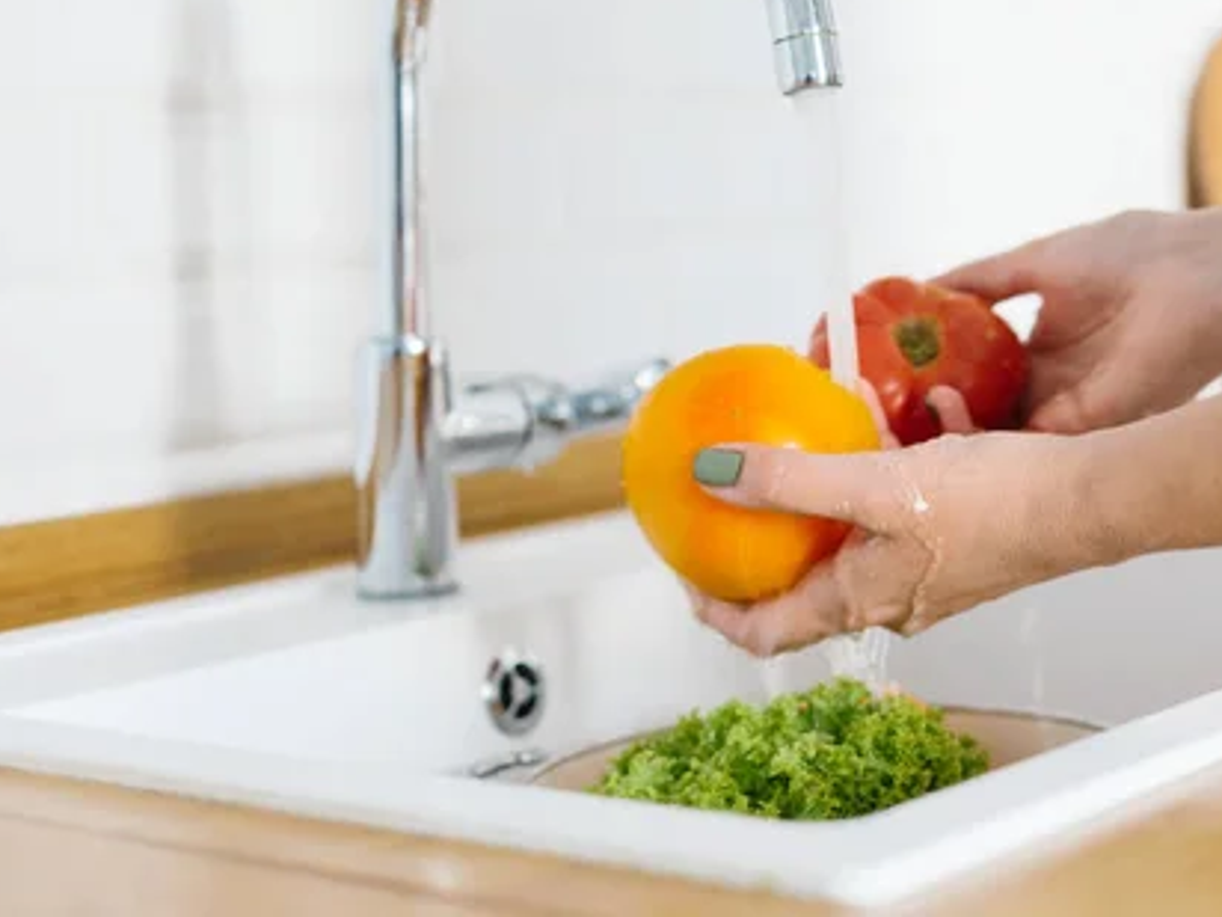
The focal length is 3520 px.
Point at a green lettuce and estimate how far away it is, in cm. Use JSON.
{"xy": [799, 755], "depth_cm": 138.7}
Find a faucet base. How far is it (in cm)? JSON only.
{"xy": [404, 473], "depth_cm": 159.8}
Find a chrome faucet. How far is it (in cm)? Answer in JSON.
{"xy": [404, 339], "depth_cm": 159.0}
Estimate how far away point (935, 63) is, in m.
2.114
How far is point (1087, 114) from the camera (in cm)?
227.8
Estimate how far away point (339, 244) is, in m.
1.690
